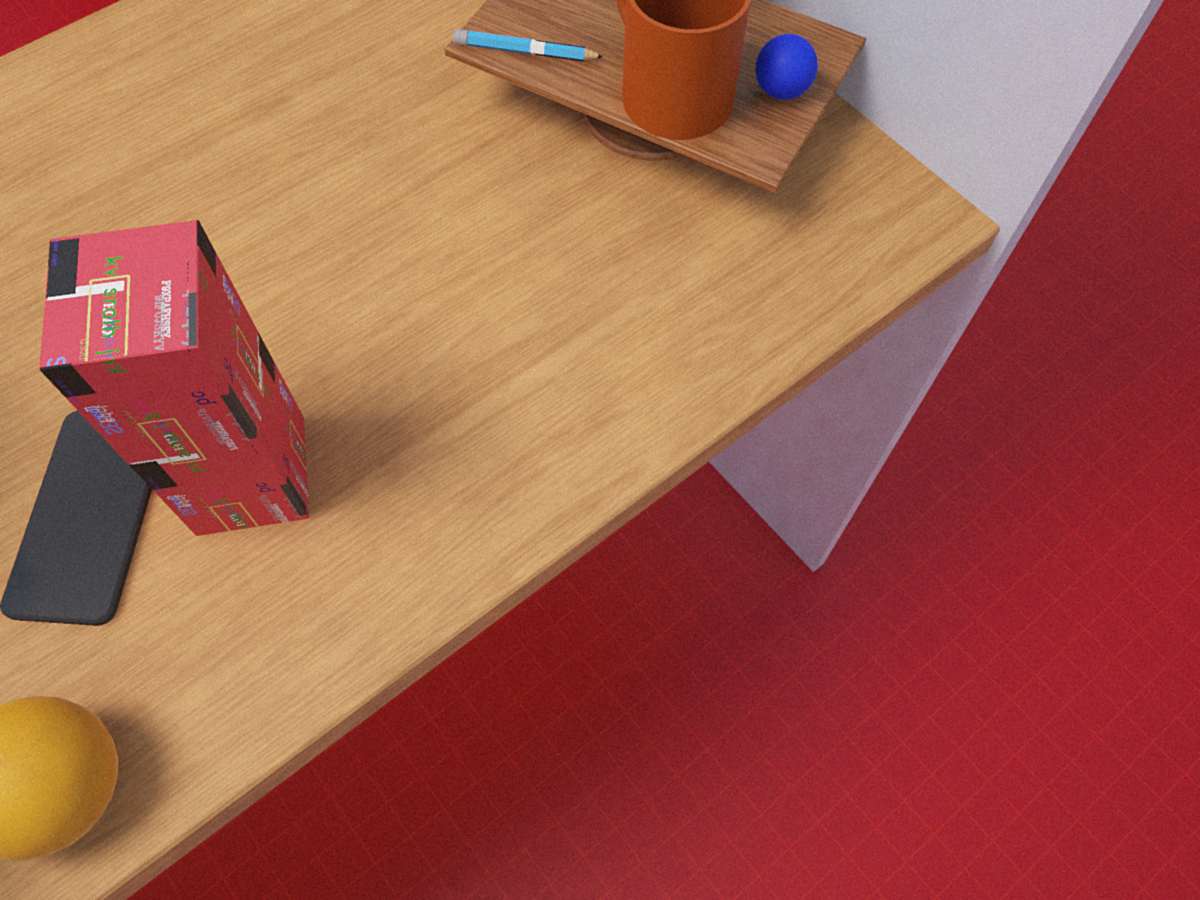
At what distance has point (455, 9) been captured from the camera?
84.5 centimetres

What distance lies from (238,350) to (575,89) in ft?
1.08

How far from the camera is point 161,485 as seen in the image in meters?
0.56

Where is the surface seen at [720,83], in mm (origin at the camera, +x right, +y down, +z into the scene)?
(79, -242, 663)

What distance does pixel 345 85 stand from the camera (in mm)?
805

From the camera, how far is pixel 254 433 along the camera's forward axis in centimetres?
53.3

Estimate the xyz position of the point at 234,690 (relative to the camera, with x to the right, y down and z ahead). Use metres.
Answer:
(-0.214, 0.141, 0.589)

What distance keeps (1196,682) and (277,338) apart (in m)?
1.26

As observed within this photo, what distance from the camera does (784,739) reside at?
1300mm

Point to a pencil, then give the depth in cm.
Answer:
(523,45), 72.6 cm

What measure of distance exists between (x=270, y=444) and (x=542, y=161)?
33.2cm

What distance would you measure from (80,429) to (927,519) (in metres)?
1.13

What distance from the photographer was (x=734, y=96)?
2.302ft

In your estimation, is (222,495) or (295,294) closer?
(222,495)

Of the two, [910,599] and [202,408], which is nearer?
[202,408]

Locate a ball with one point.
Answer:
(786,66)

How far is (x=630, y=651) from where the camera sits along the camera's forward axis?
1.35 m

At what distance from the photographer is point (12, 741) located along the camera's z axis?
0.50 m

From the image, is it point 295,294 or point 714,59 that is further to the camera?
point 295,294
